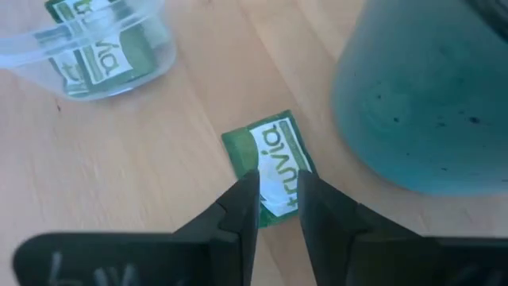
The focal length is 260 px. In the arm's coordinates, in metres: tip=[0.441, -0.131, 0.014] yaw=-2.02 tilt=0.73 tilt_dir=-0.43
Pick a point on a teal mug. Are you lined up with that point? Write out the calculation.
Teal mug: pixel (429, 94)
Where the gripper would land if lowered vertically: (275, 193)
Offset right in the picture ≈ 0.036 m
Offset up in the picture ≈ 0.014 m
Picture right, in the arm's axes = (cos(yaw), sin(yaw)) = (cos(-2.02), sin(-2.02)) = (-0.434, -0.901)
Picture up, in the arm's axes = (-sin(yaw), cos(yaw)) = (0.901, -0.434)
Move = offset right × picture right + offset up × picture up = 0.036 × (-0.434, -0.901) + 0.014 × (0.901, -0.434) = (-0.003, -0.039) m
New position = tip + move = (0.441, -0.131) + (-0.003, -0.039) = (0.438, -0.170) m
Distance to move = √((-0.003)² + (-0.039)²) = 0.039 m
Lined up (within 0.02 m)? 0.039 ≥ 0.02, so no
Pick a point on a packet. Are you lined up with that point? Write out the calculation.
Packet: pixel (277, 198)
Where the gripper would land if lowered vertically: (275, 193)
Offset right in the picture ≈ 0.001 m
Offset up in the picture ≈ -0.002 m
Picture right, in the arm's axes = (cos(yaw), sin(yaw)) = (cos(-2.02), sin(-2.02)) = (-0.434, -0.901)
Picture up, in the arm's axes = (-sin(yaw), cos(yaw)) = (0.901, -0.434)
Move = offset right × picture right + offset up × picture up = 0.001 × (-0.434, -0.901) + (-0.002) × (0.901, -0.434) = (-0.002, 0.000) m
New position = tip + move = (0.441, -0.131) + (-0.002, 0.000) = (0.439, -0.131) m
Distance to move = √((-0.002)² + 0.000²) = 0.002 m
Lined up (within 0.02 m)? 0.002 < 0.02, so yes
